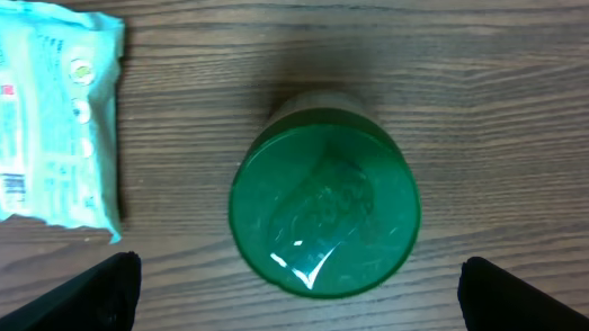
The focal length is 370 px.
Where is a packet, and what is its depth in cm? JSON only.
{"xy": [43, 47], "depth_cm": 17.4}
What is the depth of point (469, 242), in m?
0.213
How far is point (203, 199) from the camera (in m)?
0.215
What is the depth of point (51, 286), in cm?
23.7
